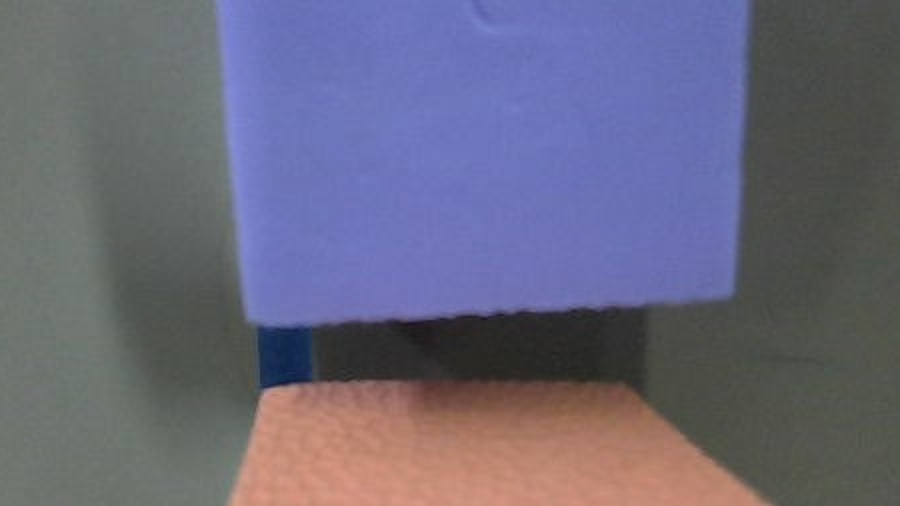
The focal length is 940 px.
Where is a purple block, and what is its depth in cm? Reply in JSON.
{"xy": [485, 51], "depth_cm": 10.3}
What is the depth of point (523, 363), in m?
0.178
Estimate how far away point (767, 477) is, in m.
0.184
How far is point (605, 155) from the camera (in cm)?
10.6
